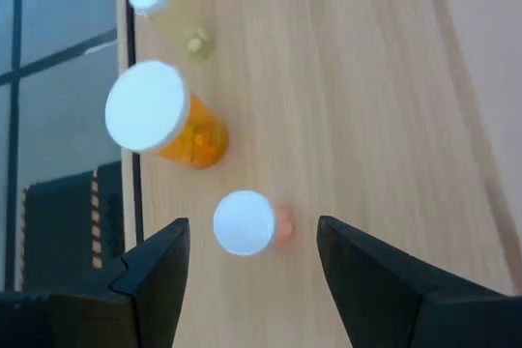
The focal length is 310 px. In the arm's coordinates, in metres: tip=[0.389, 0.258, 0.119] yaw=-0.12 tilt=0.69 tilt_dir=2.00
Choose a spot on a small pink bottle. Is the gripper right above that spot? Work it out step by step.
Small pink bottle: pixel (245, 224)
Where the gripper would land: (265, 233)
Offset right in the picture: about -0.009 m
Offset up in the picture: about 0.004 m
Picture right, in the arm's axes = (cos(yaw), sin(yaw)) = (cos(-0.12), sin(-0.12)) = (0.993, -0.120)
Picture up, in the arm's axes = (-sin(yaw), cos(yaw)) = (0.120, 0.993)
Move = offset right * picture right + offset up * picture up = -0.009 * (0.993, -0.120) + 0.004 * (0.120, 0.993) = (-0.008, 0.005) m
Target = tip + move = (0.389, 0.258) + (-0.008, 0.005) = (0.381, 0.263) m
Distance to move = sqrt((-0.008)^2 + 0.005^2) = 0.009 m
Lined up (within 0.02 m)? 0.009 < 0.02, so yes
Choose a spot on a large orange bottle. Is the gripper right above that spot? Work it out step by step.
Large orange bottle: pixel (192, 143)
Where the gripper would land: (265, 233)
Offset right in the picture: about -0.044 m
Offset up in the picture: about 0.049 m
Picture right, in the arm's axes = (cos(yaw), sin(yaw)) = (cos(-0.12), sin(-0.12)) = (0.993, -0.120)
Picture up, in the arm's axes = (-sin(yaw), cos(yaw)) = (0.120, 0.993)
Move = offset right * picture right + offset up * picture up = -0.044 * (0.993, -0.120) + 0.049 * (0.120, 0.993) = (-0.038, 0.054) m
Target = tip + move = (0.389, 0.258) + (-0.038, 0.054) = (0.351, 0.312) m
Distance to move = sqrt((-0.038)^2 + 0.054^2) = 0.066 m
Lined up (within 0.02 m)? 0.066 >= 0.02, so no
